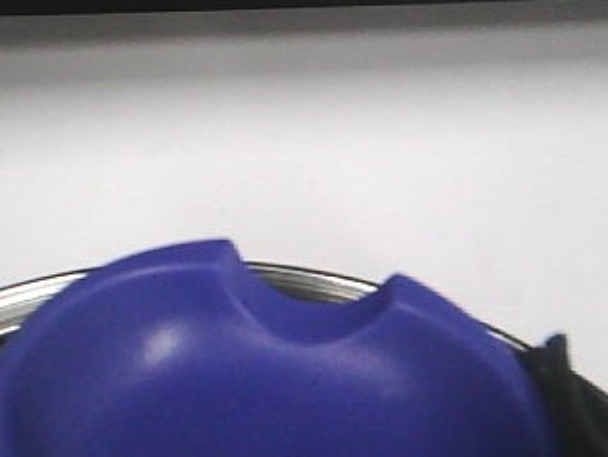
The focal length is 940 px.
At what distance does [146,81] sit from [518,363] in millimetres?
345

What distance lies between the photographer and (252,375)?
0.11 meters

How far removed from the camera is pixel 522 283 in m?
0.54

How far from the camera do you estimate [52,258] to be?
0.45 meters

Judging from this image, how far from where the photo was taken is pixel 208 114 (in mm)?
447

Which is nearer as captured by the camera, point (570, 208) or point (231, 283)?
point (231, 283)

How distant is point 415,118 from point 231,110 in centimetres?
9.8

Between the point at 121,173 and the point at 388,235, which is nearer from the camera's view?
the point at 121,173

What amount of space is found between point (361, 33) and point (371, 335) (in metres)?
0.36

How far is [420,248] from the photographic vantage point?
514mm

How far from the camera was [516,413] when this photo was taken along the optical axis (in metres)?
0.10

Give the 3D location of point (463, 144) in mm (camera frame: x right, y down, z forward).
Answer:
(84, -44, 498)

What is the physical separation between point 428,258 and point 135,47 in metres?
0.20

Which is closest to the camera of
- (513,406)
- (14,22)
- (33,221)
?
(513,406)

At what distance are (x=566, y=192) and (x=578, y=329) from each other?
8.9 cm

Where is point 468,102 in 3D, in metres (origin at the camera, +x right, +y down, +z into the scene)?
(0.086, -0.065, 0.489)

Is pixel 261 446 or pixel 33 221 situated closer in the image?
pixel 261 446

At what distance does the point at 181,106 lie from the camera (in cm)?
44.1

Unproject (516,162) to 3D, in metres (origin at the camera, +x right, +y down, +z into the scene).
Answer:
(0.115, -0.036, 0.512)

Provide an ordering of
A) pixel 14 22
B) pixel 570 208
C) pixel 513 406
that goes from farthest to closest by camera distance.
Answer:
pixel 570 208
pixel 14 22
pixel 513 406

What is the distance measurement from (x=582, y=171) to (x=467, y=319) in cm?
43.6

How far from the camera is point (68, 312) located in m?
0.11

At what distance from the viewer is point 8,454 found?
91 millimetres
